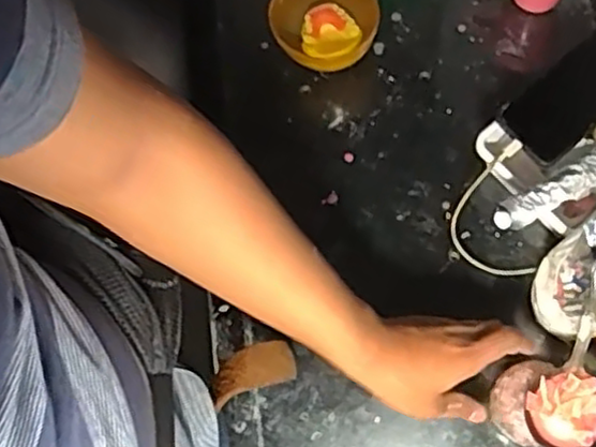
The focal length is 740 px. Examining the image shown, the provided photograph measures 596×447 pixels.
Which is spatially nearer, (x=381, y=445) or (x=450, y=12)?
(x=381, y=445)

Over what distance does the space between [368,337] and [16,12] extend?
34.0 cm

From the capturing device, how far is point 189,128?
46.4 centimetres

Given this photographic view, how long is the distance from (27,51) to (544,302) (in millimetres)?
464

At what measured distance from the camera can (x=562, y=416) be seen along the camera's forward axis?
564mm

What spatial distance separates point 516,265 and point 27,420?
48.5 cm

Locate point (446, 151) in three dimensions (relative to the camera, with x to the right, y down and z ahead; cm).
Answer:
(15.8, -7.5, 76.0)

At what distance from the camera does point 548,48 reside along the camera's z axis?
80.4 cm

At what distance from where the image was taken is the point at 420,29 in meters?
0.808

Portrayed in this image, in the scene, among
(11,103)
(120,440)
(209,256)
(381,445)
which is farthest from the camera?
(381,445)

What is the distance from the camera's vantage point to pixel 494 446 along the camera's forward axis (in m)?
0.659

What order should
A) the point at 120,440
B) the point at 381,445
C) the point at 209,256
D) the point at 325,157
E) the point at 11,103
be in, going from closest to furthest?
the point at 11,103 < the point at 120,440 < the point at 209,256 < the point at 381,445 < the point at 325,157

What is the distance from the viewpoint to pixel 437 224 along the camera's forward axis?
0.732 metres

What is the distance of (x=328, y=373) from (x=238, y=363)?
0.473ft

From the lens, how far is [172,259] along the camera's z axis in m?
0.521

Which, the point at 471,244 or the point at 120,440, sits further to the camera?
the point at 471,244

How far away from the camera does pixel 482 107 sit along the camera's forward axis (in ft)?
2.508

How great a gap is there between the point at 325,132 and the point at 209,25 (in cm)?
18.0

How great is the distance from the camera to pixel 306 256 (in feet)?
1.792

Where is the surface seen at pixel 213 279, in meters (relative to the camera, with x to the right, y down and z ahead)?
(-0.055, 0.039, 0.533)

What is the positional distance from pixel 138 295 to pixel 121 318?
0.95 inches

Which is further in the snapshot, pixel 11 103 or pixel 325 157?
pixel 325 157

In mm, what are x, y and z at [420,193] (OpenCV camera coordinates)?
(128, -31, 747)
